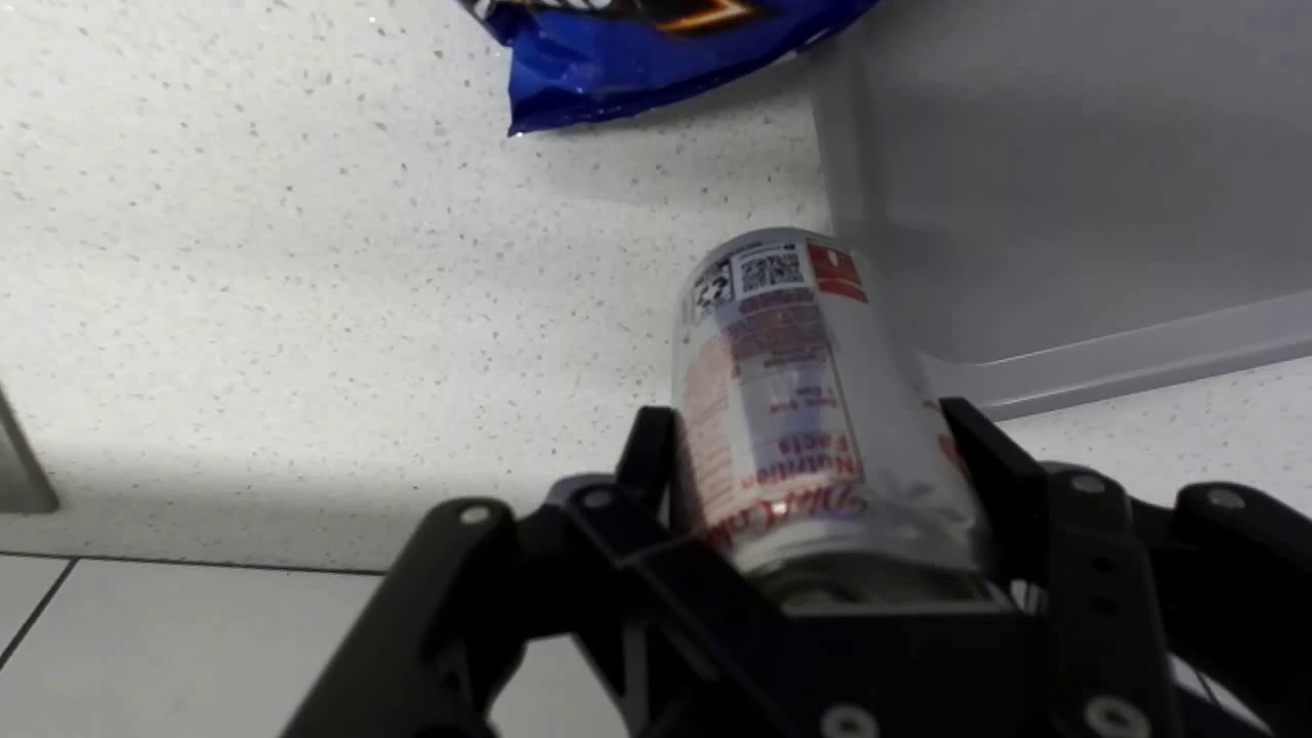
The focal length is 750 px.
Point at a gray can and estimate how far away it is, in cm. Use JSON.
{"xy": [826, 495], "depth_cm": 12.1}
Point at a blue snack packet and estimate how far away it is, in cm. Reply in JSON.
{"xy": [617, 57], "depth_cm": 19.3}
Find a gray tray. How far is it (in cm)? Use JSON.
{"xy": [1068, 139], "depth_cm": 25.3}
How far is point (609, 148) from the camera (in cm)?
25.5
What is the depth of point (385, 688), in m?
0.081
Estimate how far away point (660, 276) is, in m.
0.287
